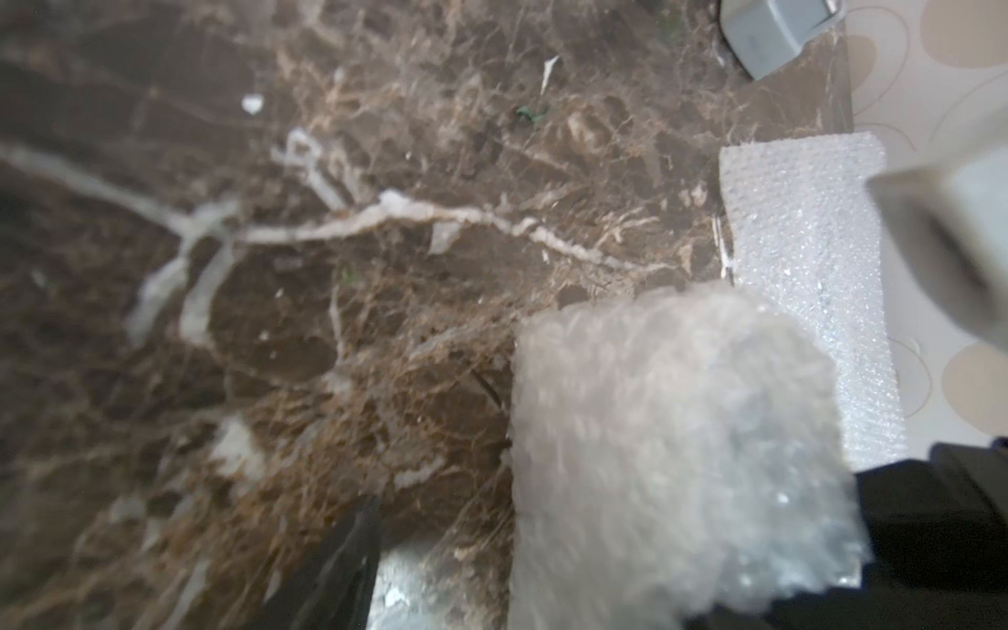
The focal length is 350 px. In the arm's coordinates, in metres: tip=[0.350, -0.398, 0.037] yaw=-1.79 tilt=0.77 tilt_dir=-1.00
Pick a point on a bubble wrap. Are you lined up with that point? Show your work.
Bubble wrap: pixel (803, 217)
Where the gripper would land, going straight down: (460, 486)
Gap right in the image ≈ 0.274 m
Gap up in the image ≈ 0.123 m
Image right, in the arm's axes = (cos(yaw), sin(yaw)) = (cos(-1.79), sin(-1.79)) = (-0.217, -0.976)
Image up, in the arm's axes = (-sin(yaw), cos(yaw)) = (0.976, -0.217)
Move = gap right * image right + gap up * image up = 0.274 * (-0.217, -0.976) + 0.123 * (0.976, -0.217) = (0.061, -0.294) m
New position = tip + move = (0.350, -0.398) + (0.061, -0.294) = (0.411, -0.692) m
Distance to move = sqrt(0.061^2 + (-0.294)^2) = 0.300 m
Lined up (within 0.02 m)? 0.300 >= 0.02, so no
